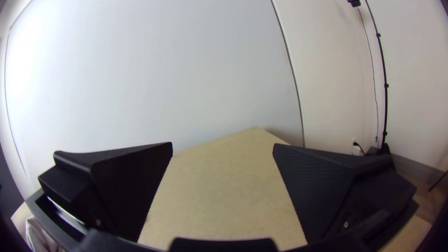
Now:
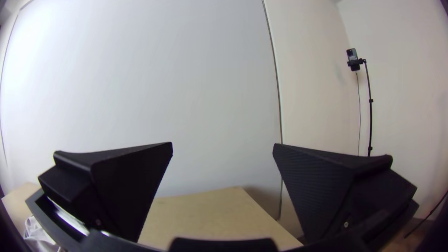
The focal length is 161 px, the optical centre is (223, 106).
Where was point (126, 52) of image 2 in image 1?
[121, 17]
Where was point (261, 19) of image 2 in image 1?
out of view
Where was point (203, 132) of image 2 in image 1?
[210, 73]
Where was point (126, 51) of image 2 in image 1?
[121, 16]
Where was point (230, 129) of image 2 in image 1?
[238, 67]
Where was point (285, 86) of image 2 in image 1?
[287, 21]
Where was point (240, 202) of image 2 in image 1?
[260, 139]
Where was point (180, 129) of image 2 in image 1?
[186, 74]
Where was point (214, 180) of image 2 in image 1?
[230, 125]
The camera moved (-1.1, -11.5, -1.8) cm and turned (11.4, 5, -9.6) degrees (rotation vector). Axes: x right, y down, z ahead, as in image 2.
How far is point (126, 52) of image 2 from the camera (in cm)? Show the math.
Match in image 1: (121, 17)
Lens distortion: too large to triangulate
Depth by eye ~ 52.5 cm
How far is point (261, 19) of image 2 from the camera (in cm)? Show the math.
Match in image 1: out of view, so can't triangulate
Depth by eye ~ 72.0 cm
